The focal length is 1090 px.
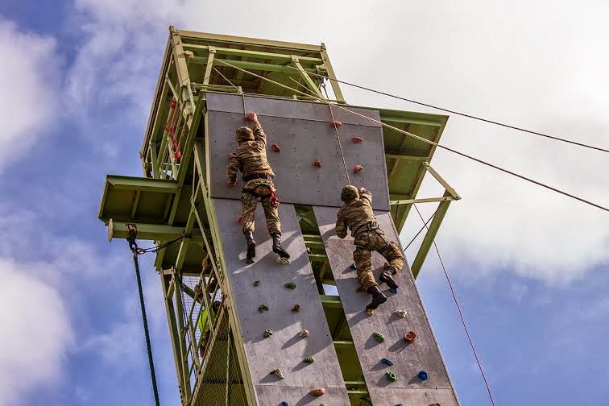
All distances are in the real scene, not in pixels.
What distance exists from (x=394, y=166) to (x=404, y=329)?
502 centimetres

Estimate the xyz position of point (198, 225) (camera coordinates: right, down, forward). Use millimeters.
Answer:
(-2092, 437, 21453)

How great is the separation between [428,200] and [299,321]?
485cm

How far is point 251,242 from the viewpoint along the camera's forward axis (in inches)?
711

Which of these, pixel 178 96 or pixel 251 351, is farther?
pixel 178 96

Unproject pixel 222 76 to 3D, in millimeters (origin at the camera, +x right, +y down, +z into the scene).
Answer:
(-1688, -2619, 22422)

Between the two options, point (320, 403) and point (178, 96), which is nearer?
point (320, 403)

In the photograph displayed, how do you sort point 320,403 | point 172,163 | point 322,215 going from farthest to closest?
point 172,163 > point 322,215 > point 320,403

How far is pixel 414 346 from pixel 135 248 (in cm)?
589

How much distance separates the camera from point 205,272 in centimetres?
2081

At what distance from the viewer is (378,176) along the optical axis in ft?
66.5

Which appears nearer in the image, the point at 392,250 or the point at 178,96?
the point at 392,250

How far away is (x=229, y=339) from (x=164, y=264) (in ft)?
18.4

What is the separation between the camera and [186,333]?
74.2 ft

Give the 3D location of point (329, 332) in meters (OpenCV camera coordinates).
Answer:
(0.41, 2.09, 17.53)

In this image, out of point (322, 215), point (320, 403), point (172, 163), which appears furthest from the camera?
point (172, 163)

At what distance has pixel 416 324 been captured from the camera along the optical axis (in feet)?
59.2

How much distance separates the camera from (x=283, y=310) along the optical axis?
17.5 meters

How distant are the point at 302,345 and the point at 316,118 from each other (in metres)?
5.13

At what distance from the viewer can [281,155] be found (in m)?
19.9

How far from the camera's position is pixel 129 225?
68.4 ft

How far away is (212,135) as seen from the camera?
19562mm

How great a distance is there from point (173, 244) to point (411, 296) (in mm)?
6670
